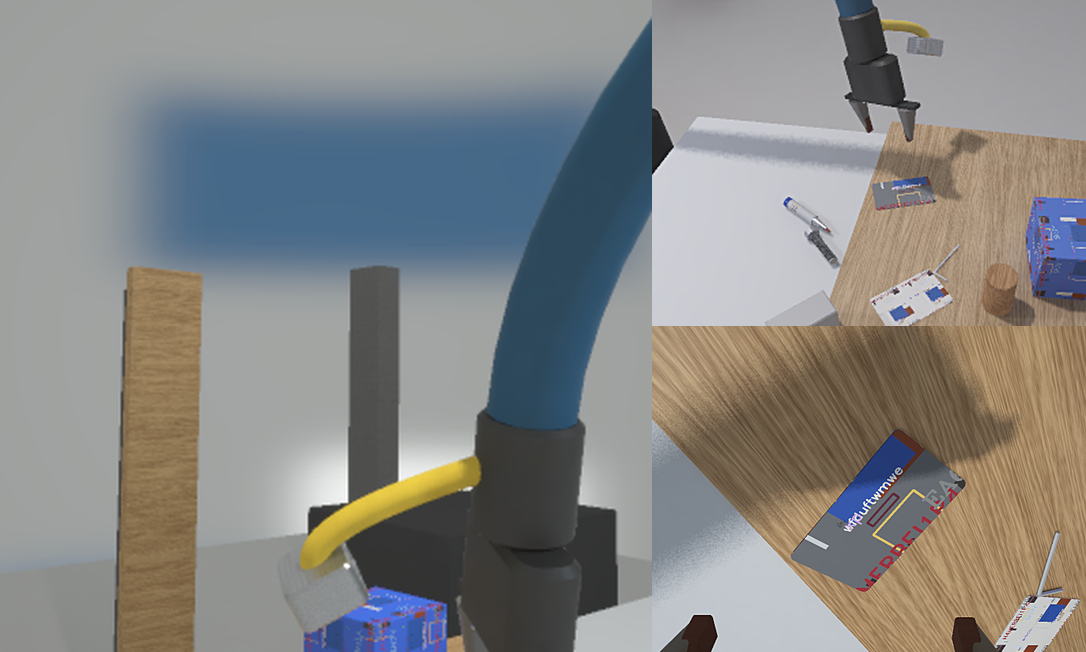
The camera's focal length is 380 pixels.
Q: In this image, is the card at (879, 514) over 9.9 inches away from the camera?
a: No
b: Yes
A: a: No
Q: So how far away from us is the hex key at (1047, 569) in this picture?
a: 28.0 inches
b: 16.7 inches
c: 9.9 inches
d: 46.9 inches
A: c: 9.9 inches
Q: What's the front-to-back distance from the spot at (707, 411) to the spot at (1012, 618), relative to the camera?
a: 4.9 inches
b: 2.6 inches
c: 9.1 inches
A: a: 4.9 inches
Q: distance from camera to the spot at (799, 432)?
a: 3.8 inches
b: 10.7 inches
c: 2.3 inches
d: 6.4 inches
A: d: 6.4 inches
Q: distance the hex key at (1047, 569) and the spot at (1007, 464)
a: 7.5 inches
b: 3.7 inches
A: b: 3.7 inches
Q: What's the spatial distance between the card at (879, 514) and the spot at (799, 432)?
a: 0.4 inches
b: 1.3 inches
c: 2.4 inches
d: 0.7 inches
A: c: 2.4 inches
